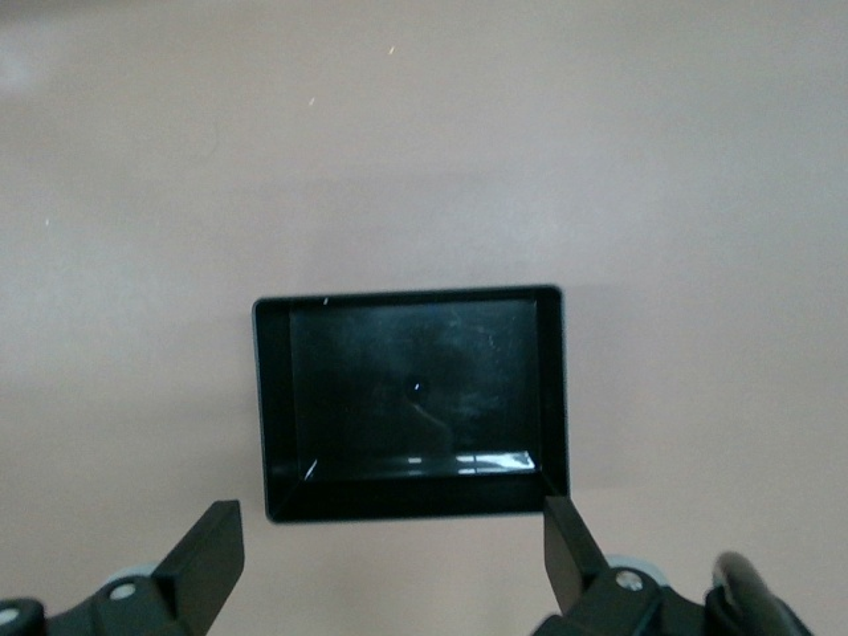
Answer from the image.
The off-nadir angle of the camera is 4 deg.
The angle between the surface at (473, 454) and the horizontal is 1 deg.
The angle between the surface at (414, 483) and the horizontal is 83 deg.
